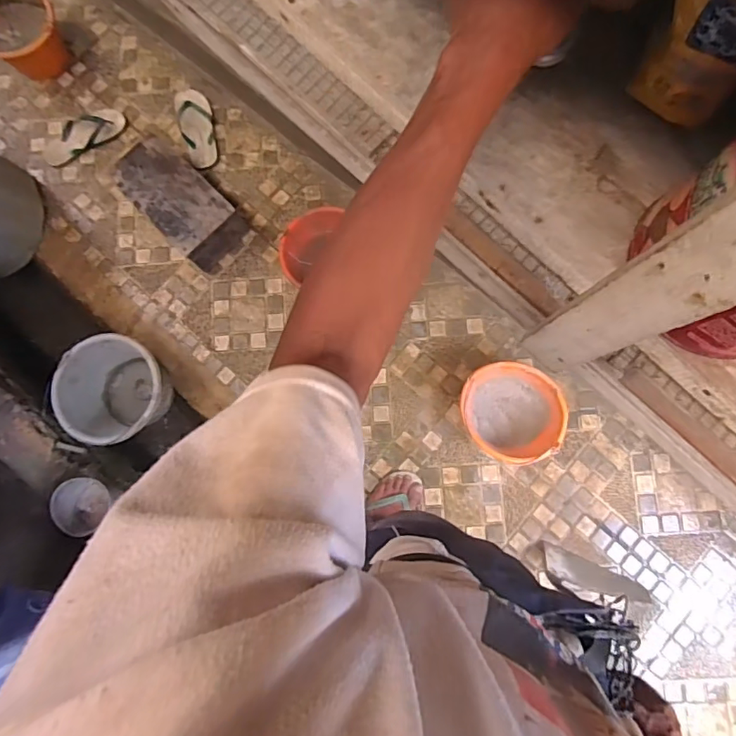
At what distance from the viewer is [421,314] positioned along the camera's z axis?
1.437m

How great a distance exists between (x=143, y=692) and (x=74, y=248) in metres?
1.607

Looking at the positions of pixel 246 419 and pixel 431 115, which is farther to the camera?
pixel 431 115

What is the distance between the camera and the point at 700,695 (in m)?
1.273

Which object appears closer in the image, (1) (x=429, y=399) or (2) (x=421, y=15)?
(2) (x=421, y=15)

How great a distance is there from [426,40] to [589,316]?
279mm

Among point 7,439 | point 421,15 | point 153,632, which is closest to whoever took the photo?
point 153,632

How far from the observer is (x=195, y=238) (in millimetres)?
1346

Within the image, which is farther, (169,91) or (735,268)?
(169,91)

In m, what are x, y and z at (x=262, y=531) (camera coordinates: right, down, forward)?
(-0.036, 0.056, 0.180)

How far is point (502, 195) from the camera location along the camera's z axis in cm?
43.0

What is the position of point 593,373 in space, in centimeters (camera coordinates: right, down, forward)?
(20.5, 0.4, 46.5)

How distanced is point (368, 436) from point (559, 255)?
1.033 meters

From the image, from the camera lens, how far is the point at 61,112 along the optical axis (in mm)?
1518

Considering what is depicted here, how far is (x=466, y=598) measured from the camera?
0.353 meters

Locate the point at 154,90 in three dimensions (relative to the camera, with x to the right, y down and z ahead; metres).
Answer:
(-0.632, -0.828, 1.524)

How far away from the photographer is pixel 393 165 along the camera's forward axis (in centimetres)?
34.2

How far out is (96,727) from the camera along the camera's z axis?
0.126m

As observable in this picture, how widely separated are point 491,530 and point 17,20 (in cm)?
191.6

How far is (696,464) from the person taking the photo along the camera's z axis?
454mm

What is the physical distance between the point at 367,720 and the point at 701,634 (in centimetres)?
150.9

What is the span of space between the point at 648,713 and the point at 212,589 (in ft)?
2.130

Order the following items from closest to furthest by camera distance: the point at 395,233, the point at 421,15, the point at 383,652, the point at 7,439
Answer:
1. the point at 383,652
2. the point at 395,233
3. the point at 421,15
4. the point at 7,439
